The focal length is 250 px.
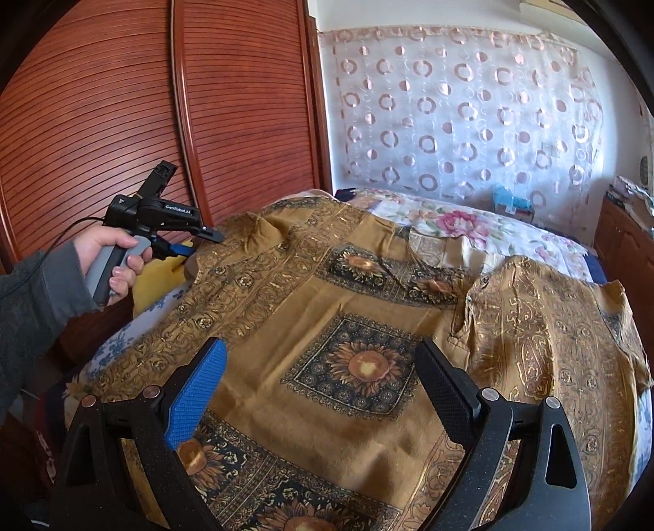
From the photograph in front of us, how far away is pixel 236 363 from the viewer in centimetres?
21.0

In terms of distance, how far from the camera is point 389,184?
2.03 m

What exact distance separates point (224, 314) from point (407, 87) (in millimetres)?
2047

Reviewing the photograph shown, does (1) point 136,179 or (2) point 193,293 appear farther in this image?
(1) point 136,179

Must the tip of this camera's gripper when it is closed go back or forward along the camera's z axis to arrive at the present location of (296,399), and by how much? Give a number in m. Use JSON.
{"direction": "forward", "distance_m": 0.050}

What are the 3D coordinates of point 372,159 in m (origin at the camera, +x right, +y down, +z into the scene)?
(0.451, -0.955, 1.981)

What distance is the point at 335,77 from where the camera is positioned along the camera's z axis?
1.70 m

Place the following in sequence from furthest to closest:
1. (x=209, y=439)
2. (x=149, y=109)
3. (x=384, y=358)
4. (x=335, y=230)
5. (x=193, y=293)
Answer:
1. (x=149, y=109)
2. (x=335, y=230)
3. (x=193, y=293)
4. (x=384, y=358)
5. (x=209, y=439)

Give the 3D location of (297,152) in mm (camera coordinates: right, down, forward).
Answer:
(-107, -563, 1099)

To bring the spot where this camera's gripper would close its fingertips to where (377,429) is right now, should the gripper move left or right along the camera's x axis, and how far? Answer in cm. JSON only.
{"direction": "right", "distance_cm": 3.8}

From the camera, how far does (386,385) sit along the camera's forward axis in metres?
0.18

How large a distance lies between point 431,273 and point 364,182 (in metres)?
2.03

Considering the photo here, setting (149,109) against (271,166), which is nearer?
(149,109)

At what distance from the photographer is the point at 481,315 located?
8.62 inches

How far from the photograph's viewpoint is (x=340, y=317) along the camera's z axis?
0.817ft

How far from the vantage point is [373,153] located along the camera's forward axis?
6.394 feet

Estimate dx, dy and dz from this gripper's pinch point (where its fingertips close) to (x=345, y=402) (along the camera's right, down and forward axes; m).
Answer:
(0.018, 0.064, 0.044)

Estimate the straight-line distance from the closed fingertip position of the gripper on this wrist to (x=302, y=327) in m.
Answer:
0.12

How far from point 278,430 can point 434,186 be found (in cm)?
205.7

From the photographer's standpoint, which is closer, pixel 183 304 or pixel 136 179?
pixel 183 304

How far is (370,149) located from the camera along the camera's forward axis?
6.384ft

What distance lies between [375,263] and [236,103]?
832mm

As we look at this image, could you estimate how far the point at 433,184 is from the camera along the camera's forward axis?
5.888ft

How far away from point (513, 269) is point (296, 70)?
1.20 m

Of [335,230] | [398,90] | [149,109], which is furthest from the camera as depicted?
[398,90]

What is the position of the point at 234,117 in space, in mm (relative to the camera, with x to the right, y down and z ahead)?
(-316, -562, 757)

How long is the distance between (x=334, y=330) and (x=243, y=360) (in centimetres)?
9.0
